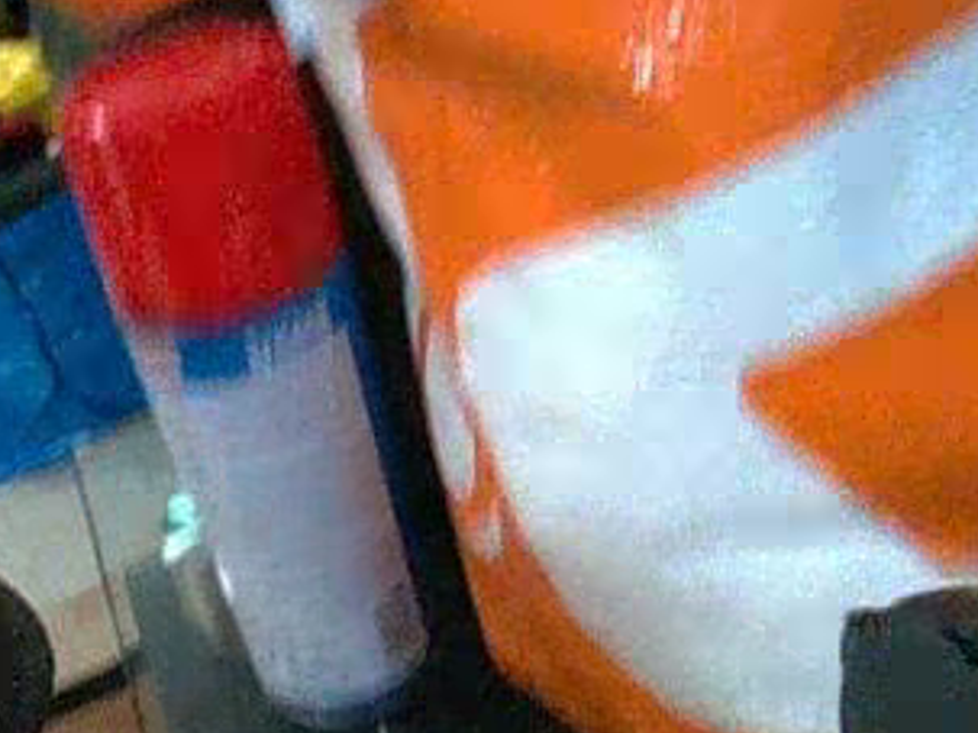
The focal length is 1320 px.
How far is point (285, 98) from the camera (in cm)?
29.8
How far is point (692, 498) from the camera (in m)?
0.234
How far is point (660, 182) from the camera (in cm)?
20.3
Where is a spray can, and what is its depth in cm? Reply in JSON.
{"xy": [198, 172], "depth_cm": 29.7}
